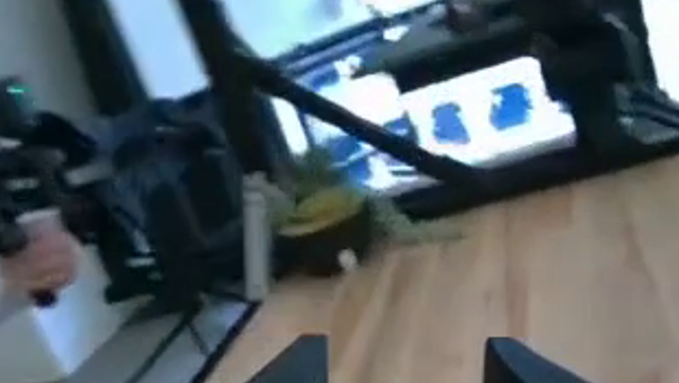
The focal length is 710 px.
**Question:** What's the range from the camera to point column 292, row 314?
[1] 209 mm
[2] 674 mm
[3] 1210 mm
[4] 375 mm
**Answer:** [2]

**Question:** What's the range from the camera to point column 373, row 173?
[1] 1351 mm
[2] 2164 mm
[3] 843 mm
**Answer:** [3]

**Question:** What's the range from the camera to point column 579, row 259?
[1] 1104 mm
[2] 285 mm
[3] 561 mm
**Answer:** [3]

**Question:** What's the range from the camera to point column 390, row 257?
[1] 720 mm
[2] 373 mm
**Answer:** [1]

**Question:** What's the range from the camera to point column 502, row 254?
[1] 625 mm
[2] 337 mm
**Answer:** [1]

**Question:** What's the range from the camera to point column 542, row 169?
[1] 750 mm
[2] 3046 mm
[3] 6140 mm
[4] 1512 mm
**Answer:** [1]

